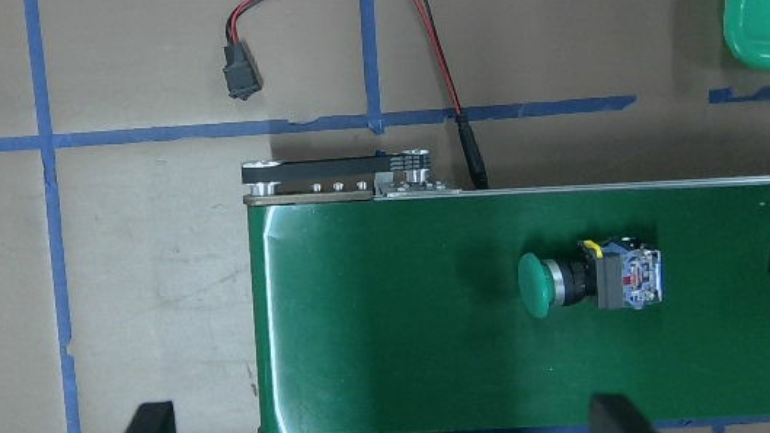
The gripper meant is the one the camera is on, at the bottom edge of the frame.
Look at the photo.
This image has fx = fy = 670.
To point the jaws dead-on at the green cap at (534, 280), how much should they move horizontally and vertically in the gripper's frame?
right by 11.0 cm, then down by 3.4 cm
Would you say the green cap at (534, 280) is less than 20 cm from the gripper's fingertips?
no
